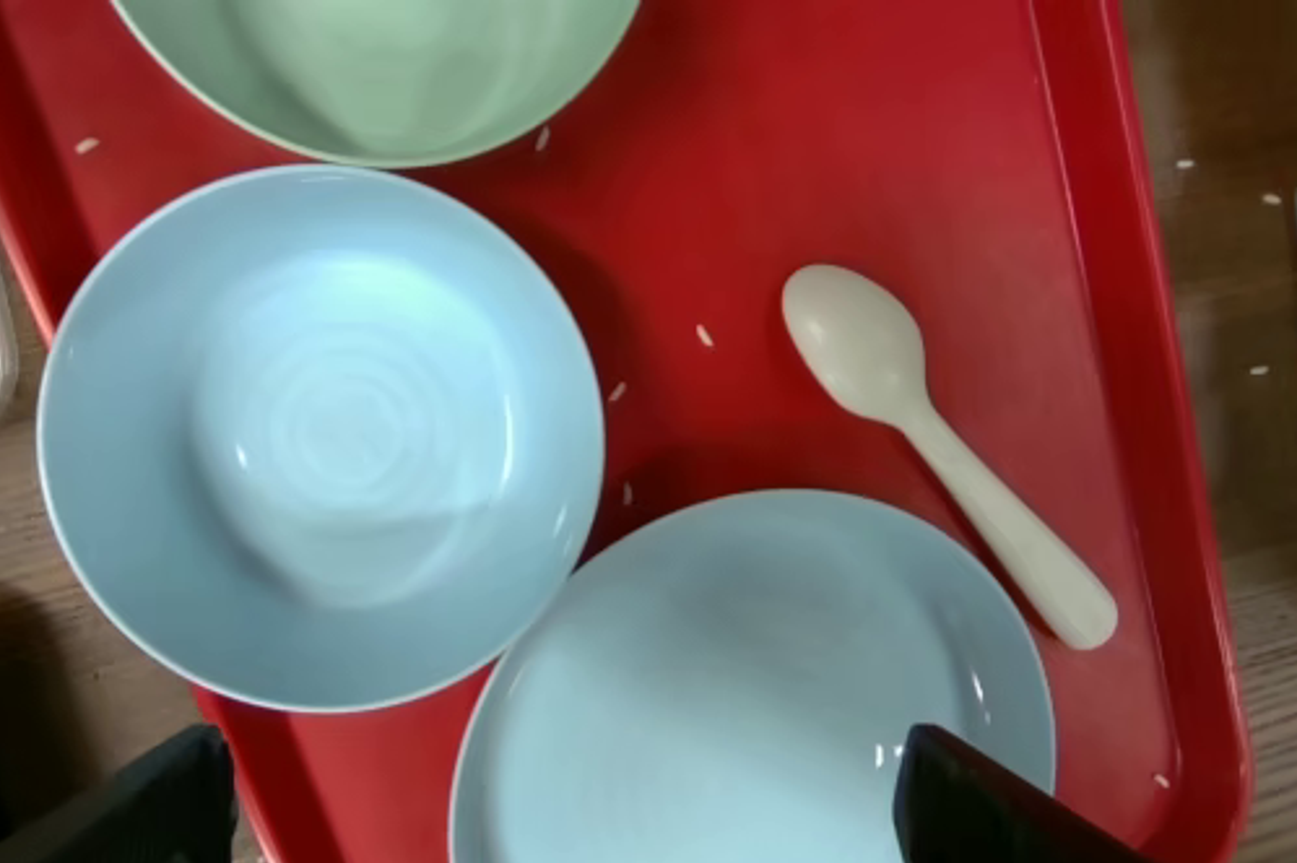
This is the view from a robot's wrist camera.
Prompt: Let's figure out how wide the bowl at (321, 399) is.
A. 0.12 m
B. 0.19 m
C. 0.04 m
D. 0.07 m
Response: A

Prompt: Find the distance between the red tray at (887, 139) and the bowl at (321, 399).
A. 0.09 m
B. 0.18 m
C. 0.04 m
Response: B

